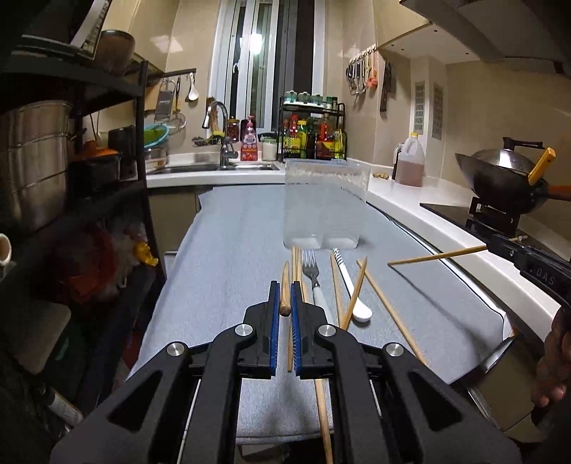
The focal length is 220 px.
Distance of point [194, 65] from camera < 200 cm? True or false?
True
camera to point [332, 239] distance pls
Tell me briefly.
Around 40 cm.
Tell me which of point [240, 268] and point [203, 318] sits nearer to the lens. Tell me briefly.
Point [203, 318].
I want to know how far point [177, 144] is from the camera. Tell me briefly.
123 cm, roughly.
So how far away from us is point [433, 298] in this picture? Tell me briefly.
Close to 27 cm.
